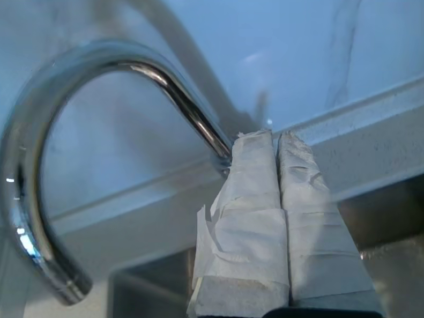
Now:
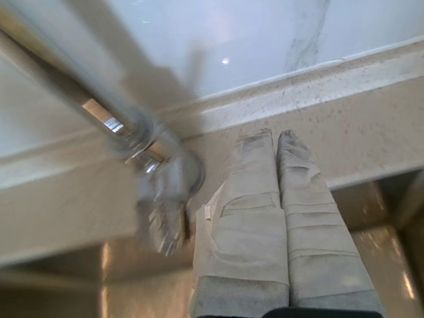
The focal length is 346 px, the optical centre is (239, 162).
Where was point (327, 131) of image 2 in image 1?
[361, 149]
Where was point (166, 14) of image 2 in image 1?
[247, 78]
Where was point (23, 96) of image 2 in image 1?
[153, 139]
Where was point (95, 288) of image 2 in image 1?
[183, 302]
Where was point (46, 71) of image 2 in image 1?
[190, 113]
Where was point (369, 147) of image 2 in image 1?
[394, 157]
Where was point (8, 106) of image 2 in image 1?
[143, 147]
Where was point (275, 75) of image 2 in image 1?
[318, 112]
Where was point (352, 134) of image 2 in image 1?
[381, 149]
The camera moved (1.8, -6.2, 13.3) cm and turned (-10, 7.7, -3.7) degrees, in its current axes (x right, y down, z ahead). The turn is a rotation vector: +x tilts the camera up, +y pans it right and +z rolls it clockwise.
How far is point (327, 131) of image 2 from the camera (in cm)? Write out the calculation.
Same point in image 1: (361, 149)
Lens distortion: small
Corrected for the turn = (361, 149) rotated by (10, -7.7, 3.7) degrees = (315, 95)
Parallax in y = 95 - 131 = -36 px
Pixels from centre = 95 - 162 = -67 px
Depth = (focal length * move down - pixels from centre * move ahead) / parallax = (346 * (-6.2) - (-67) * 13.3) / (-36) = (-2145.2 - (-891.1)) / (-36) = -1254.1 / (-36) = 34.8 cm
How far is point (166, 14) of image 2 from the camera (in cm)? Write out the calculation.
Same point in image 1: (247, 78)
Lens distortion: small
Corrected for the turn = (247, 78) rotated by (10, -7.7, 3.7) degrees = (207, 9)
Parallax in x = 207 - 166 = 41 px
Pixels from centre = 207 - 239 = -32 px
Depth = (focal length * move right - pixels from centre * move ahead) / parallax = (346 * 1.8 - (-32) * 13.3) / 41 = (622.8 - (-425.6)) / 41 = 1048.4 / 41 = 25.6 cm
